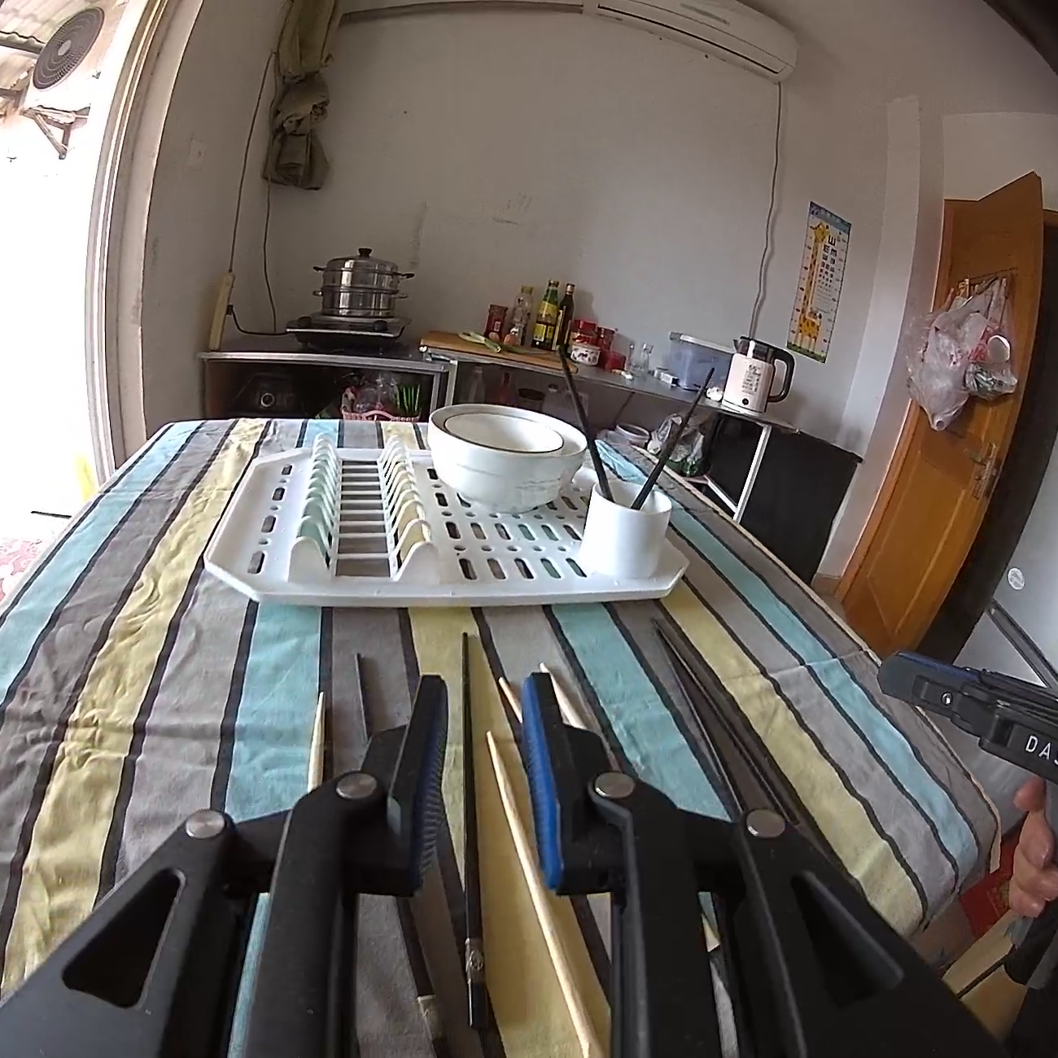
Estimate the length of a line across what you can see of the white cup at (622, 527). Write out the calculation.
Actual size ≈ 6.6 cm
Edge pixels: (586, 519), (665, 537)
Apparent size = √((665 − 586)² + (537 − 519)²) = 81 px
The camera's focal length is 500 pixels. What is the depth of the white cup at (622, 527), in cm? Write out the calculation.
Depth = focal length × actual size / apparent size = 500 × 6.6 / 81 = 40.7 cm
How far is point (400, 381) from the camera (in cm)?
136.3
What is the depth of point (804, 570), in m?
1.924
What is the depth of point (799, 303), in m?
1.545
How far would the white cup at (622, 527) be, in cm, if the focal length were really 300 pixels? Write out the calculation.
Depth = focal length × actual size / apparent size = 300 × 6.6 / 81 = 24.4 cm
